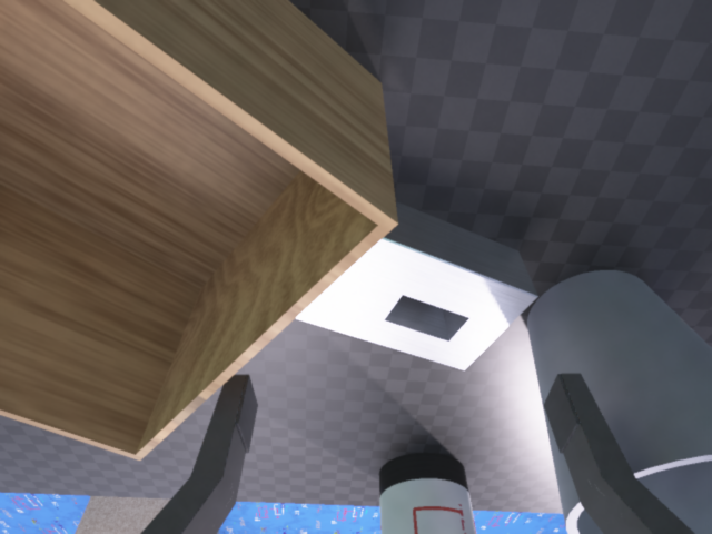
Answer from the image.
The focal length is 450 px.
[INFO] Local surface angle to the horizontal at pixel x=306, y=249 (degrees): 90
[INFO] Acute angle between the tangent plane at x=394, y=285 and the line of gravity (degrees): 90
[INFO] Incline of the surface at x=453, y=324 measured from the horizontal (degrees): 90
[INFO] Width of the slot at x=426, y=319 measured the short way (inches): 0.5
